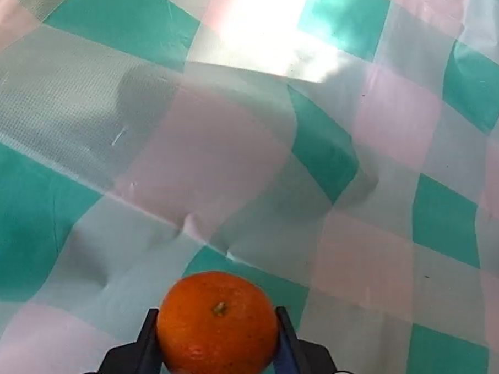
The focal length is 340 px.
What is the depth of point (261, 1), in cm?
18.0
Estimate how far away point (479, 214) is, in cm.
19.3
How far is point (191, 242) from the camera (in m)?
0.14
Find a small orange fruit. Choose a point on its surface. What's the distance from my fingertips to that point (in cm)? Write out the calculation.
Where the fingertips would meet: pixel (217, 323), depth ~ 13.1 cm
Small orange fruit: pixel (215, 324), depth ~ 9.6 cm
Ahead = object depth - fingertip depth = 9.6 - 13.1 = -3.5 cm
Right of the fingertips ~ -0.1 cm
Down from the fingertips ~ -0.9 cm
Total distance = sqrt(ahead**2 + right**2 + down**2) = sqrt((-3.5)**2 + (-0.1)**2 + (-0.9)**2) = 3.6 cm
